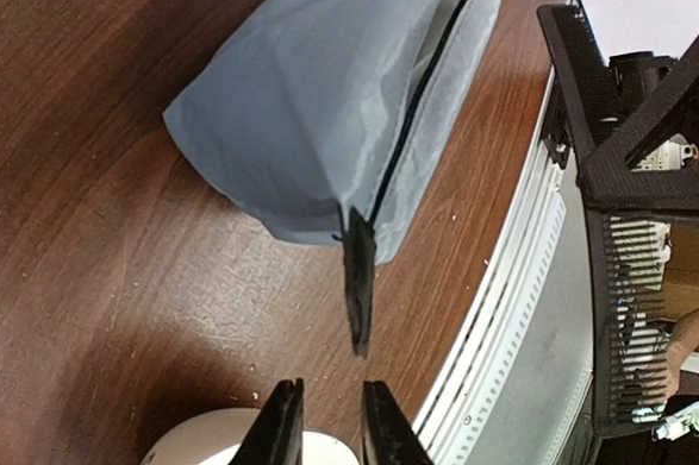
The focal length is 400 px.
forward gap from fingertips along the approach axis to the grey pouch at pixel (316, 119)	5 cm
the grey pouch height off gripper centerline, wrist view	up: 6 cm
